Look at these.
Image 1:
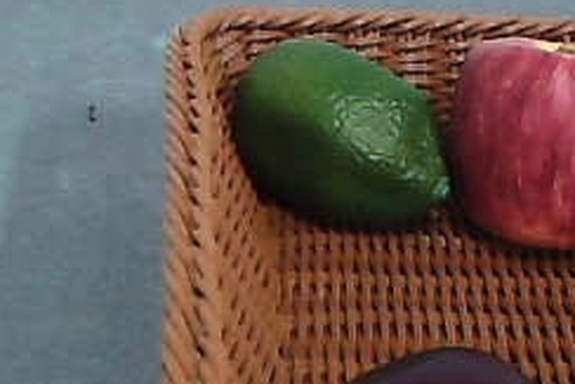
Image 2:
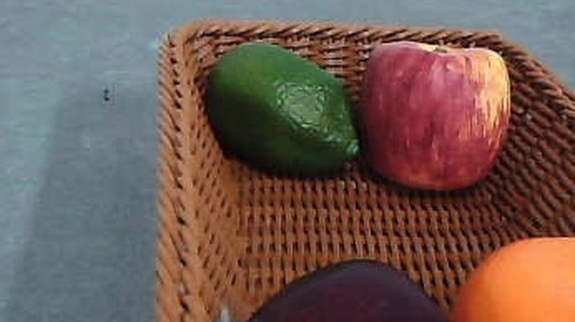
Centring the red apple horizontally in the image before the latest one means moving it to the left.
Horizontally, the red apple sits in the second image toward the right.
